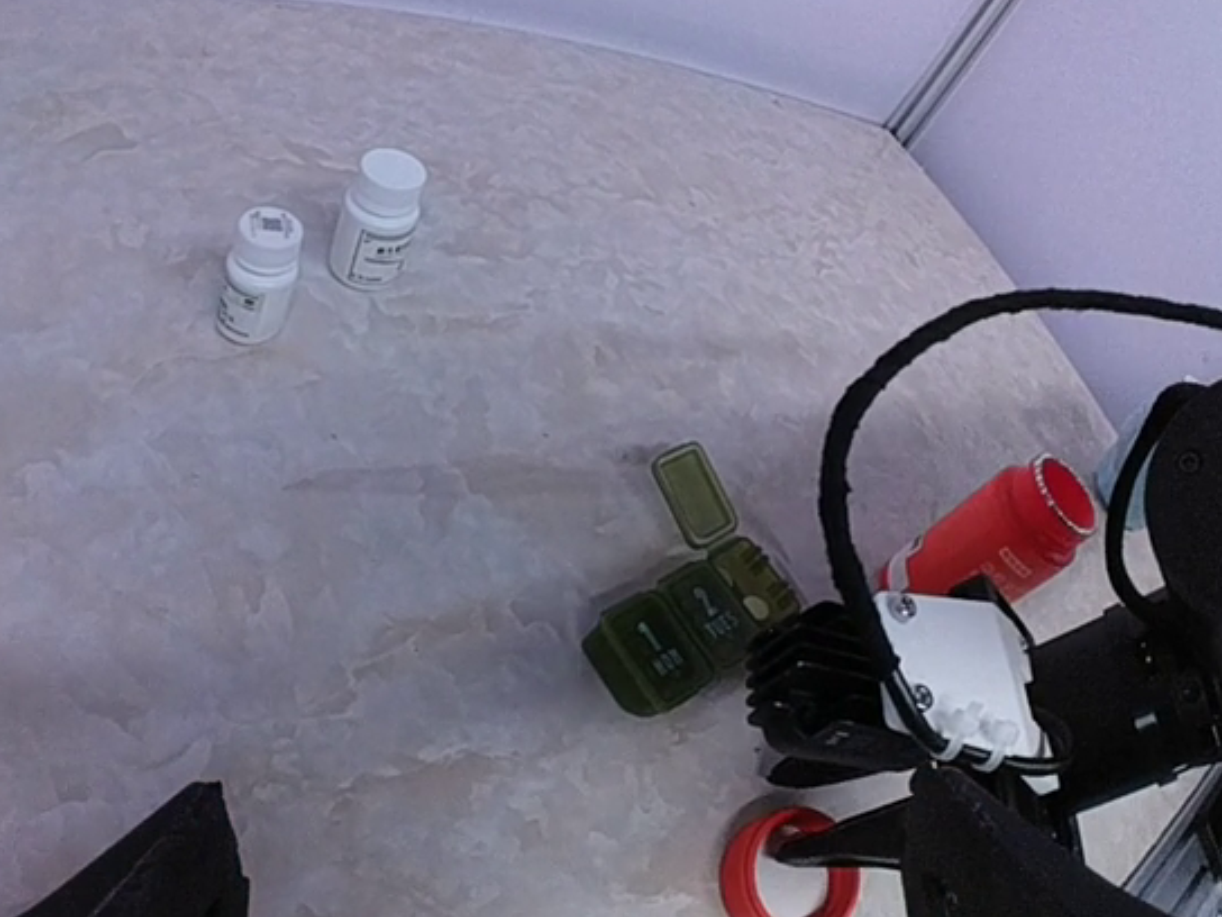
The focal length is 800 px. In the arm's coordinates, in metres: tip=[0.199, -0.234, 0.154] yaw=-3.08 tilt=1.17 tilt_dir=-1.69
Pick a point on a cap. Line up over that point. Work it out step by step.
Cap: pixel (391, 178)
Going straight down, the gripper lands at: (369, 908)
Offset right in the image: about -0.035 m (measured in the arm's xy plane; from this camera angle, the point appears right of the landing spot)
Offset up in the image: about 0.257 m
Image right, in the arm's axes = (cos(yaw), sin(yaw)) = (cos(-3.08), sin(-3.08)) = (-0.998, -0.062)
Image up, in the arm's axes = (-sin(yaw), cos(yaw)) = (0.062, -0.998)
Move = offset right * image right + offset up * image up = -0.035 * (-0.998, -0.062) + 0.257 * (0.062, -0.998) = (0.051, -0.254) m
New position = tip + move = (0.199, -0.234) + (0.051, -0.254) = (0.250, -0.488) m
Distance to move = sqrt(0.051^2 + (-0.254)^2) = 0.259 m
Lined up to begin with (within 0.02 m)? 0.259 >= 0.02, so no
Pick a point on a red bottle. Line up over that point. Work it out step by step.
Red bottle: pixel (1020, 527)
Going straight down, the gripper lands at: (369, 908)
Offset right in the image: about 0.235 m
Offset up in the image: about 0.133 m
Image right, in the arm's axes = (cos(yaw), sin(yaw)) = (cos(-3.08), sin(-3.08)) = (-0.998, -0.062)
Image up, in the arm's axes = (-sin(yaw), cos(yaw)) = (0.062, -0.998)
Move = offset right * image right + offset up * image up = 0.235 * (-0.998, -0.062) + 0.133 * (0.062, -0.998) = (-0.226, -0.147) m
New position = tip + move = (0.199, -0.234) + (-0.226, -0.147) = (-0.027, -0.381) m
Distance to move = sqrt((-0.226)^2 + (-0.147)^2) = 0.270 m
Lined up to begin with (within 0.02 m)? 0.270 >= 0.02, so no
